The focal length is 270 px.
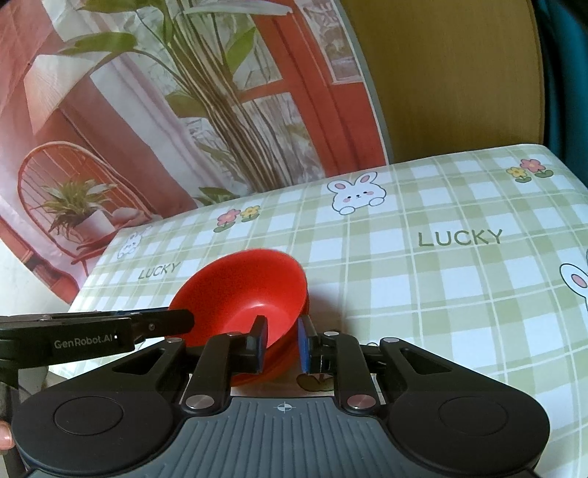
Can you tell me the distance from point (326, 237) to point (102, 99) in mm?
449

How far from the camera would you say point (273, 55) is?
0.302 m

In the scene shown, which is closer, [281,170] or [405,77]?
[405,77]

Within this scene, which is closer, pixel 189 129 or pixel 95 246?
pixel 189 129

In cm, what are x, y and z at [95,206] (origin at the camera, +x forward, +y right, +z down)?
(56.4, -46.9, -12.8)

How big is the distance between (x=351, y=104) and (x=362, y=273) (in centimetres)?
24.7

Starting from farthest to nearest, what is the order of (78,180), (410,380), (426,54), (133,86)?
(78,180), (133,86), (426,54), (410,380)

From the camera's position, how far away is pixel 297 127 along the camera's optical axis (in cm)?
38.4

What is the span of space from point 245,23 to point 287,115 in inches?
6.18

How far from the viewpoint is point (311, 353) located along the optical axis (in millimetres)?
95

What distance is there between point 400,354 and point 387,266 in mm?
182

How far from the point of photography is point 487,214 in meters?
0.231

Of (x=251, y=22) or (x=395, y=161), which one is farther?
(x=395, y=161)

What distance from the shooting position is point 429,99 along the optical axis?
31.3 centimetres

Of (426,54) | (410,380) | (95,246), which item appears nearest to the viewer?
(410,380)

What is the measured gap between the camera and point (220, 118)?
0.392 meters

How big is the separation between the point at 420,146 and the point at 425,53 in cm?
15.5

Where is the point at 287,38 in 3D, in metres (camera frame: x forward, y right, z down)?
(0.280, 0.006, -0.290)

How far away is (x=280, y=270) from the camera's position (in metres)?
0.195

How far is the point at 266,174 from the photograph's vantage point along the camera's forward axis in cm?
47.7

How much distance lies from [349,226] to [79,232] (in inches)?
29.10

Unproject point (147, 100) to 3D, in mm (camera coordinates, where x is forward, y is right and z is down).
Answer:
(362, -226, -261)

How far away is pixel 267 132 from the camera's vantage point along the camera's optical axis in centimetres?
40.4
